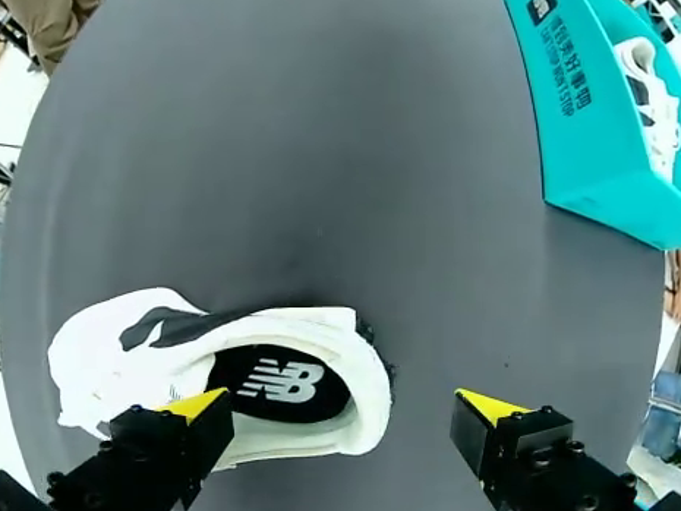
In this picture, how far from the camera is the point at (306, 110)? About 255 mm.
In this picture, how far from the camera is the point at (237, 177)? About 244 mm.
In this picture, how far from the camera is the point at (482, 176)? About 263 mm.
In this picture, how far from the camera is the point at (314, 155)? About 251 mm.
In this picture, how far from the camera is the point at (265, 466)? About 223 mm.
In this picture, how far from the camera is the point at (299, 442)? About 157 mm.
